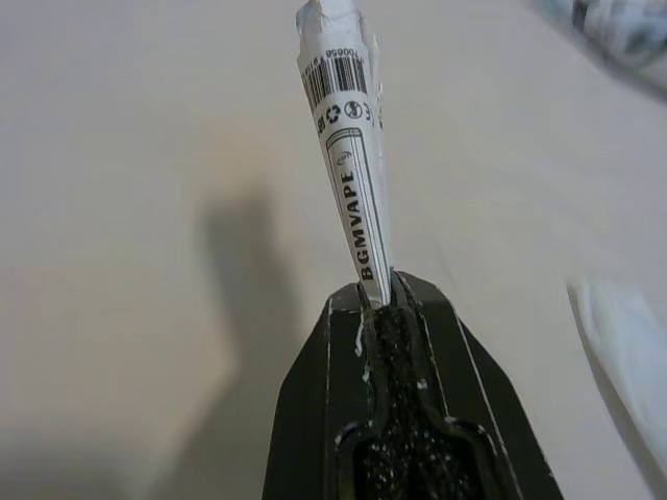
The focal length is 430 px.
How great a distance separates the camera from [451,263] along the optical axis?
0.191 metres

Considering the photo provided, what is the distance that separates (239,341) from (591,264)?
0.615 feet

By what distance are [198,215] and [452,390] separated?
130 millimetres

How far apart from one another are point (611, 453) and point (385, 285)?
131 millimetres

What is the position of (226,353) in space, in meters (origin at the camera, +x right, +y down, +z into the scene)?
(-0.033, 0.032, 0.132)

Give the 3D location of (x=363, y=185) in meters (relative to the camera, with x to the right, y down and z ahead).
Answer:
(0.005, -0.012, 0.082)

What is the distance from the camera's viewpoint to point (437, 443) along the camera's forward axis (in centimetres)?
5.8

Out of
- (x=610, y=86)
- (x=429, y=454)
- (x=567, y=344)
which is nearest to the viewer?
(x=429, y=454)

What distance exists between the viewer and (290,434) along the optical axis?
5.9 cm

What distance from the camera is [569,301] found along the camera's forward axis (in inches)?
7.73

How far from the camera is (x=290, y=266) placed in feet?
0.533

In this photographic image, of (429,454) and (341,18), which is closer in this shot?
(429,454)

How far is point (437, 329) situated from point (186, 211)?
124 mm

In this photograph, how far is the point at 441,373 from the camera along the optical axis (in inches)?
2.53

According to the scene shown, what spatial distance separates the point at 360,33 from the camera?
0.084m

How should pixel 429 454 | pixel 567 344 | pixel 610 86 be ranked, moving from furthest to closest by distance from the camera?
1. pixel 610 86
2. pixel 567 344
3. pixel 429 454

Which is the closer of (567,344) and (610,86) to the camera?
(567,344)

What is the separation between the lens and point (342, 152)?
8.2cm

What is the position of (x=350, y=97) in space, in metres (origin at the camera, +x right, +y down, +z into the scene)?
(0.003, -0.030, 0.083)

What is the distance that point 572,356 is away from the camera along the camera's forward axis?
0.175 m

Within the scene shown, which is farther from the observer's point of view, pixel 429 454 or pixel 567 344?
pixel 567 344

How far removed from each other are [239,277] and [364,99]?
89mm

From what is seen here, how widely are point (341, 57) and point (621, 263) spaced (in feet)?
0.718
